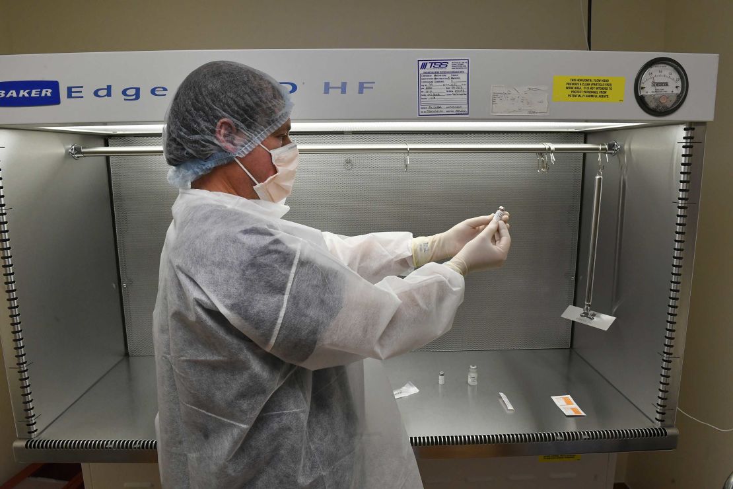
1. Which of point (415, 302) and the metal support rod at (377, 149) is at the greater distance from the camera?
metal support rod at (377, 149)
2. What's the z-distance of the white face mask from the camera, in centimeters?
116.3
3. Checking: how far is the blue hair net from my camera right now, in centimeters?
108.7
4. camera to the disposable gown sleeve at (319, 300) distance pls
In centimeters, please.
102.4
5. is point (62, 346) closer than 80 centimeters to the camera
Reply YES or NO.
NO
